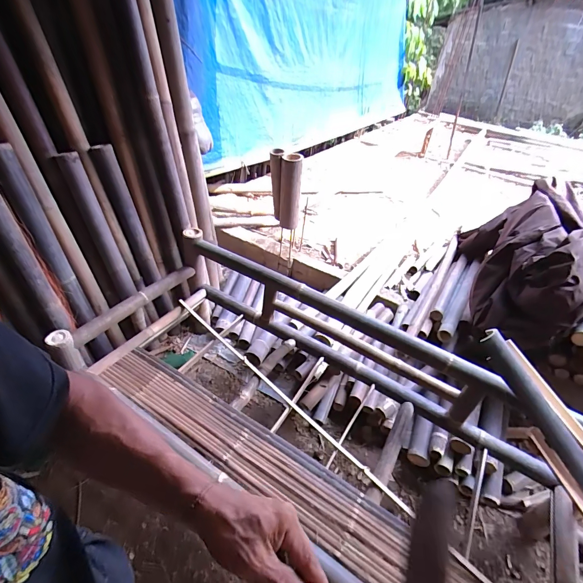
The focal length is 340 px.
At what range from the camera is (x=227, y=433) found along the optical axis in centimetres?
107.7

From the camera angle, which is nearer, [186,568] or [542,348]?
[186,568]

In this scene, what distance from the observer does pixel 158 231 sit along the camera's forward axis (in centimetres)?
153.7

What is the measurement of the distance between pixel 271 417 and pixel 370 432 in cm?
43.3

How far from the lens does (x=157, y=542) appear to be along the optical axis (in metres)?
1.106

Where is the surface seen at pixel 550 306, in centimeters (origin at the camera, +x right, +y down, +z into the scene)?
(96.3, 5.6, 125.5)

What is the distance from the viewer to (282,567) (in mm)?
294

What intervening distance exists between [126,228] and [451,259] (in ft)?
6.249

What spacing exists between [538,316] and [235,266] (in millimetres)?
1197

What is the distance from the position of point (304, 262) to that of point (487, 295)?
1.012 m

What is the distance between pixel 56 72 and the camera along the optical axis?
1.127m

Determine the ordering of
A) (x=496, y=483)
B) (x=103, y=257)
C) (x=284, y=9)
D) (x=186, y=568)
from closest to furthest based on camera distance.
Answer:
(x=186, y=568)
(x=496, y=483)
(x=103, y=257)
(x=284, y=9)

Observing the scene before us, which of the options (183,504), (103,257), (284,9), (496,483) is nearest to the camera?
(183,504)

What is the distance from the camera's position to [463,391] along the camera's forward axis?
1107 mm

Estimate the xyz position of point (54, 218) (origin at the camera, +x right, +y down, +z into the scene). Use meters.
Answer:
(-0.866, -0.267, 1.232)

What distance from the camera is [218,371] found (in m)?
1.646

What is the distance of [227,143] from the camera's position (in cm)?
232.7

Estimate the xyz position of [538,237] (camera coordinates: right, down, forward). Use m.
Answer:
(1.028, -0.227, 1.406)

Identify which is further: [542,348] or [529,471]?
[542,348]

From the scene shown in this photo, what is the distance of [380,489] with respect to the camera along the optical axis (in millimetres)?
1004

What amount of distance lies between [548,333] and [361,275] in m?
0.960

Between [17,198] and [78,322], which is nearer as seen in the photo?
[17,198]

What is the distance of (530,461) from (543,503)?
0.285 meters
